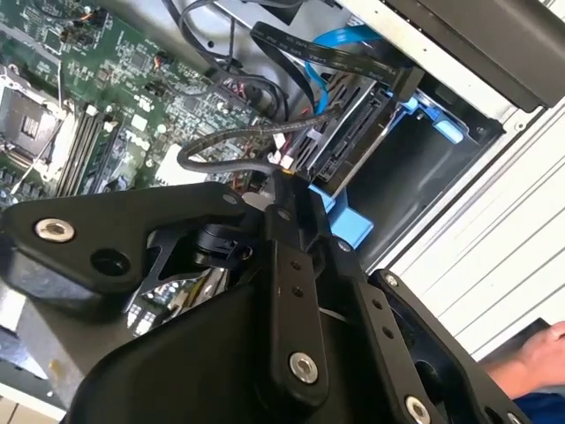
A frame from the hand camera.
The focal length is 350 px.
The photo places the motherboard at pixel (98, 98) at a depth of 13 inches.
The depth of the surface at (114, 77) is 13 inches.
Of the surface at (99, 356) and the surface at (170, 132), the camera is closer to the surface at (99, 356).
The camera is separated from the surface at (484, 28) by 6 inches.
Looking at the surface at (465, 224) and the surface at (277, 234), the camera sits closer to the surface at (277, 234).
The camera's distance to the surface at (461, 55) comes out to 6 inches.
